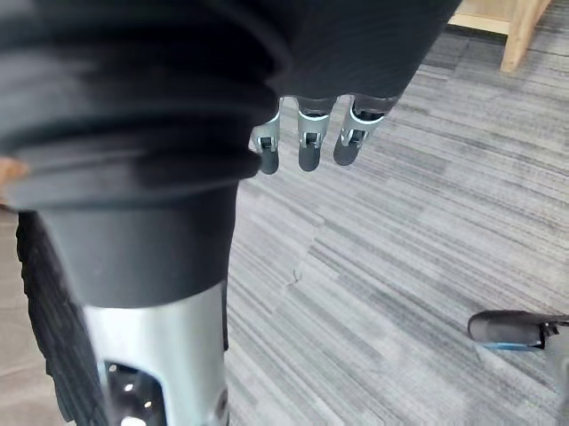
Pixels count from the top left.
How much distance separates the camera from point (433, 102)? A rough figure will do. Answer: 61cm
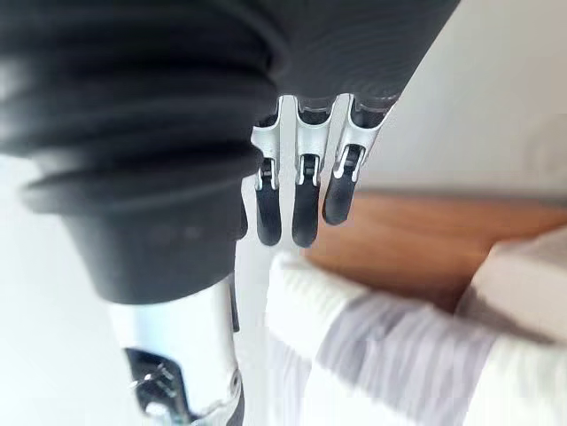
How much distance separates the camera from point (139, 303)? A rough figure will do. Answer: 6cm
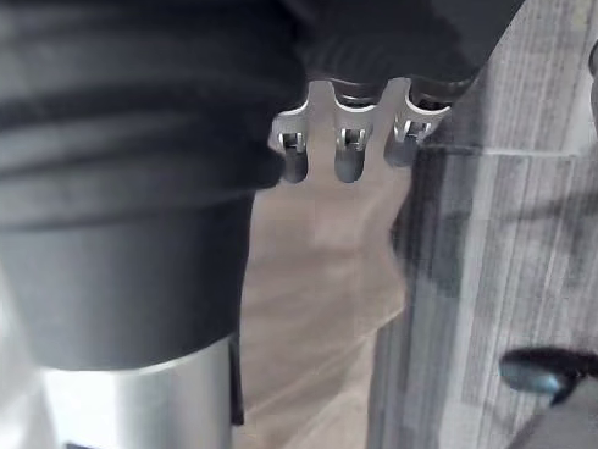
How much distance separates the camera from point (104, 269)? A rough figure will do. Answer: 5cm
